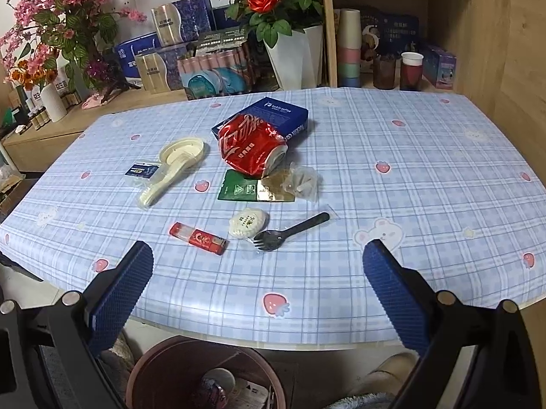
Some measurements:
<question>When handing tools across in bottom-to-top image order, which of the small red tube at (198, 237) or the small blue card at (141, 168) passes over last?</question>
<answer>The small blue card.</answer>
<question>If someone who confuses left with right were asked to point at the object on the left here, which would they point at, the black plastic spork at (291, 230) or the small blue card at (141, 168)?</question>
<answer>The black plastic spork.</answer>
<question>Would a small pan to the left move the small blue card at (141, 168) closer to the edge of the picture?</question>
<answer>No.</answer>
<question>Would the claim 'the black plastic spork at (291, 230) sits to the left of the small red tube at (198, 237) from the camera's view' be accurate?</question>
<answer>No.</answer>
